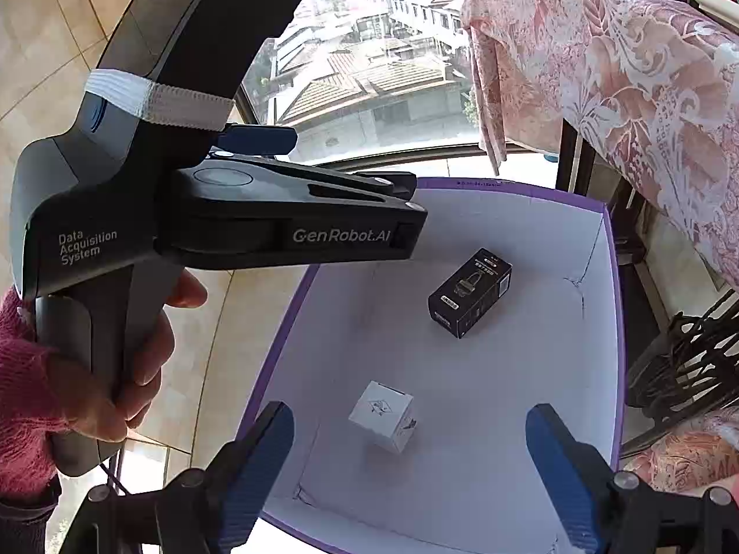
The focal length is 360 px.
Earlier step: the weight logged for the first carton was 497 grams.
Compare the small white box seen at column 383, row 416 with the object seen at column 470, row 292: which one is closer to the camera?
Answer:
The small white box.
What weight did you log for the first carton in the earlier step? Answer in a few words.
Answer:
497 grams
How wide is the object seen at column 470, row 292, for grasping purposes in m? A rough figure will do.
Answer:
0.05 meters.
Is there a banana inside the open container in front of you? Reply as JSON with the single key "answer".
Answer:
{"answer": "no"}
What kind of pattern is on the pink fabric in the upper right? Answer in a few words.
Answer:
Floral and leafy
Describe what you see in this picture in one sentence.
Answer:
A person's hand holds a dark gripper device over an open white container with purple edges that has two little cartons inside, next to a window and patterned pink cloth.
